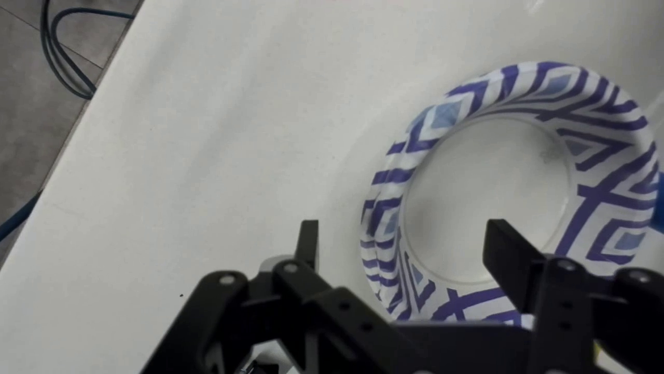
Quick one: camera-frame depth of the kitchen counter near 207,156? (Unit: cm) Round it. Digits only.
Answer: 19
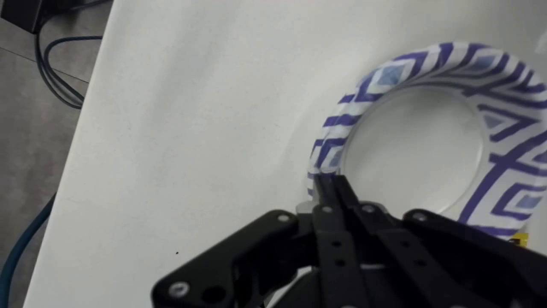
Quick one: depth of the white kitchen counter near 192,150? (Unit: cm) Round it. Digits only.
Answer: 20
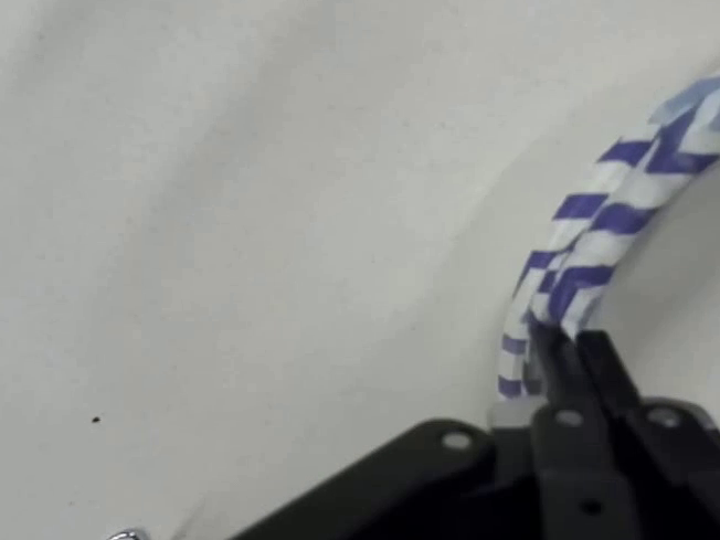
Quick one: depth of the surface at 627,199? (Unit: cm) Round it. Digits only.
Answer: 16
